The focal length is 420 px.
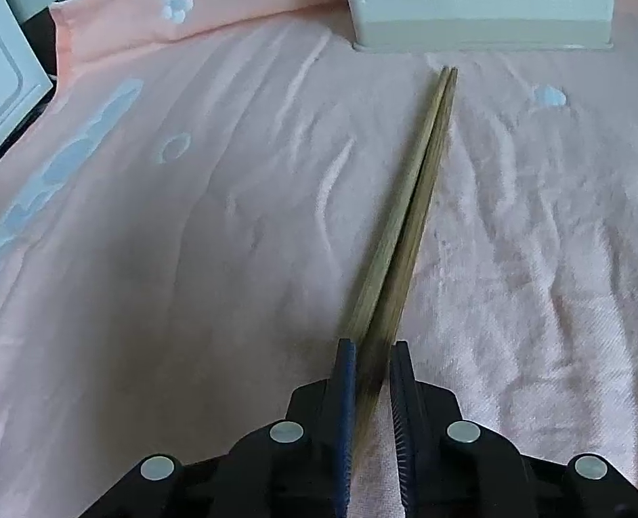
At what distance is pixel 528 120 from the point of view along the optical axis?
0.608 feet

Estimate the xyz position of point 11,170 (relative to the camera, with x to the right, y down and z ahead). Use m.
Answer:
(-0.322, -0.086, 0.339)

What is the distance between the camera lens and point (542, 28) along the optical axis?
21.5 cm

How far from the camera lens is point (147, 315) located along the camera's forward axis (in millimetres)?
173

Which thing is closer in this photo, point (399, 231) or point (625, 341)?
point (625, 341)

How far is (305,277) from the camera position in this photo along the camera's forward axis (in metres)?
0.162

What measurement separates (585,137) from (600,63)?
92mm

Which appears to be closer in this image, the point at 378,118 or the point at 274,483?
the point at 274,483

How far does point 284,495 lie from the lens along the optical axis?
66 millimetres

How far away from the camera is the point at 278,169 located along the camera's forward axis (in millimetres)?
207

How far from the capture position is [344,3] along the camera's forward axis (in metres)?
0.326

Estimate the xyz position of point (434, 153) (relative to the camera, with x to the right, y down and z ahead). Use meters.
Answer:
(0.053, -0.049, 0.183)

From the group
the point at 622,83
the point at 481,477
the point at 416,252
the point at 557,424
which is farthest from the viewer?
the point at 622,83

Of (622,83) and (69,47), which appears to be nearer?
(622,83)

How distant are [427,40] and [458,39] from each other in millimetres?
21

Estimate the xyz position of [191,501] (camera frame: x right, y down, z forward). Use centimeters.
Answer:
(-2.6, 4.6, 6.8)

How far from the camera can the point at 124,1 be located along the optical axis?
0.365m

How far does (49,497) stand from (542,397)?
197 millimetres

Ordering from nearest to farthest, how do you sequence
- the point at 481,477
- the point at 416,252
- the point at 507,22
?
the point at 481,477, the point at 416,252, the point at 507,22

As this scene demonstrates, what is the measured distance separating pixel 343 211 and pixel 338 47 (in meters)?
0.169

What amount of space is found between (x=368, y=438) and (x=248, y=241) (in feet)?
0.328

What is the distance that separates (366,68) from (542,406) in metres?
0.225

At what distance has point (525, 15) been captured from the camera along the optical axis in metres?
0.212
